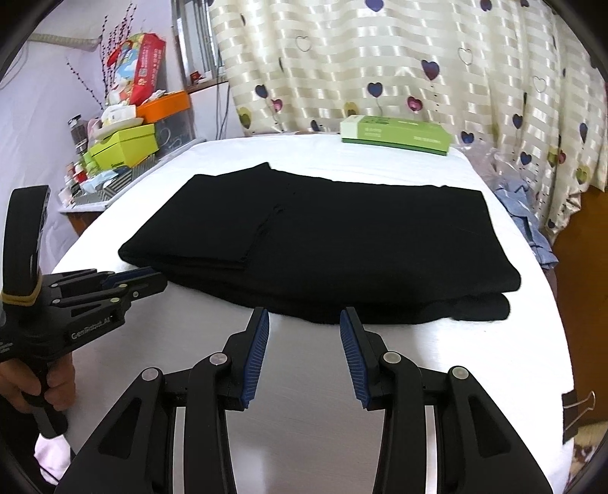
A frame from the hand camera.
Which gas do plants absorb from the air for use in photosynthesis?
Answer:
Carbon dioxide
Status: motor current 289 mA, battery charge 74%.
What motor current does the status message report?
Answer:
The status message reports a motor current of 289 mA.
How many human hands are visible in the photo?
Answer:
One hand
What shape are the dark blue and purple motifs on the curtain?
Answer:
Heart-shaped
i need the depth for the green box at <395, 133>
Answer:
408mm
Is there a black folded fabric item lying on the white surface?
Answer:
Yes, a black folded fabric item lies on the white surface.
